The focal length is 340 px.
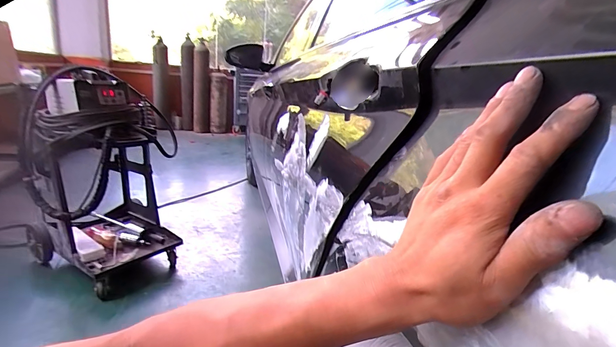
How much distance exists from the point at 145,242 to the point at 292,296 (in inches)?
58.35

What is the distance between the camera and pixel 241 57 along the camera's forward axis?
184.1cm

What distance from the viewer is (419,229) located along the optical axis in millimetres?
232

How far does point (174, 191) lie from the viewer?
2421 mm

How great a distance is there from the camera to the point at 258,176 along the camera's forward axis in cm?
204.6

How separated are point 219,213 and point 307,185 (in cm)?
168.3

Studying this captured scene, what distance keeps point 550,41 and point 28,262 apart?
6.411 ft

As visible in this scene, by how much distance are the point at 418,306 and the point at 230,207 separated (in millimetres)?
2207

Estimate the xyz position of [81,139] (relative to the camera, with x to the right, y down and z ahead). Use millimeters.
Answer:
(-823, -123, 1219)

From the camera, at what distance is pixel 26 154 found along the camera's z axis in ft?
4.18

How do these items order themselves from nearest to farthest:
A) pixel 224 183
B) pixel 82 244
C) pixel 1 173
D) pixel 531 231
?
pixel 531 231 < pixel 82 244 < pixel 1 173 < pixel 224 183

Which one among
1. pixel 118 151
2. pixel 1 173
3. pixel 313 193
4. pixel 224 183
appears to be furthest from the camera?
pixel 224 183

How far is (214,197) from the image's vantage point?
8.164 ft

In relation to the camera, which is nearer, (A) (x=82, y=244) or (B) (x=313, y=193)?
(B) (x=313, y=193)

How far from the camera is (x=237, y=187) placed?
2.78 metres

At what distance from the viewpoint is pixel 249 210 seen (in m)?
2.29

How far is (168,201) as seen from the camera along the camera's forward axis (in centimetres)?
232.6

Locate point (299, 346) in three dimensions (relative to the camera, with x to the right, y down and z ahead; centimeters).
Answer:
(-0.7, 12.6, 24.5)

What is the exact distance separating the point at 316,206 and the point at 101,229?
1.41 m

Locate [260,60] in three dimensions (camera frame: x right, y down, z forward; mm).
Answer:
(-260, -620, 1856)

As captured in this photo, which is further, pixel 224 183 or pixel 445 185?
pixel 224 183

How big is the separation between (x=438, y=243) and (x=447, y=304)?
37 mm
